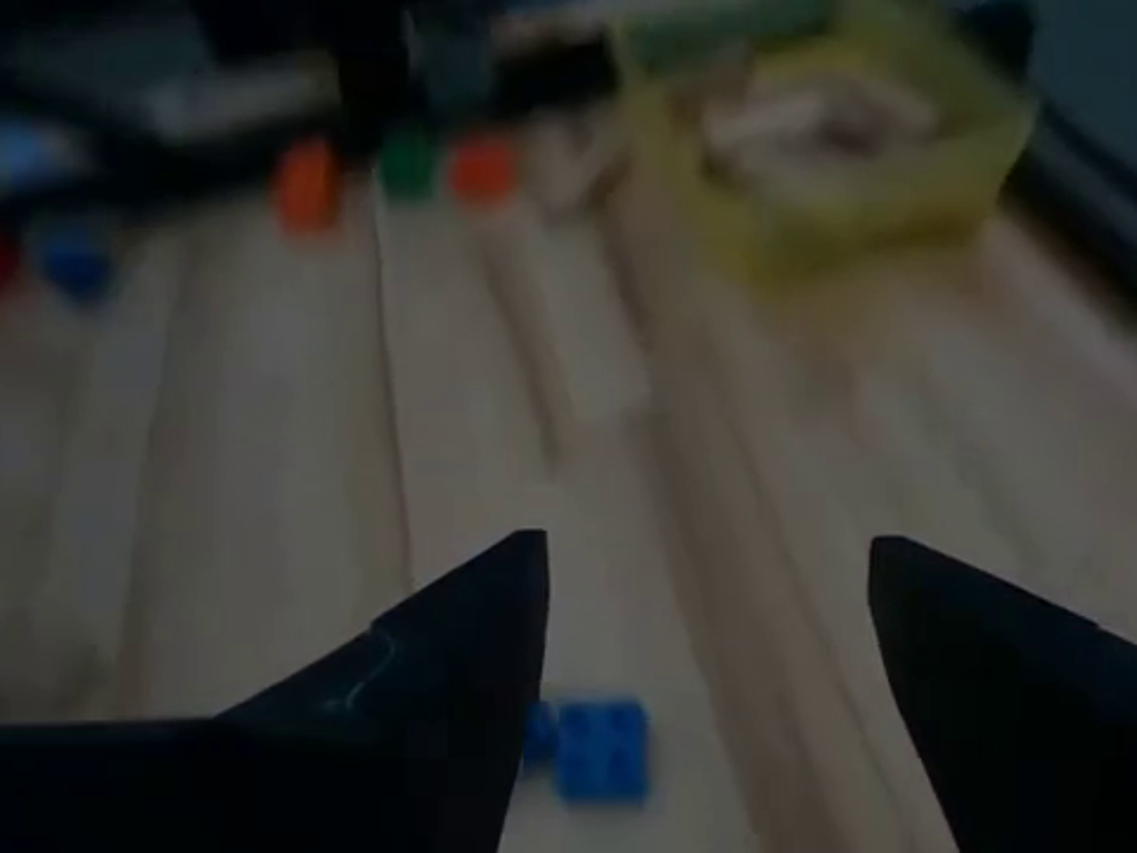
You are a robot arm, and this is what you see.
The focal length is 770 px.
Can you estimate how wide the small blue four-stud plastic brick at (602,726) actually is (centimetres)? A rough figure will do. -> around 3 centimetres
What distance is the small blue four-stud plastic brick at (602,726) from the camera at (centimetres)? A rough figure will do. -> around 28 centimetres
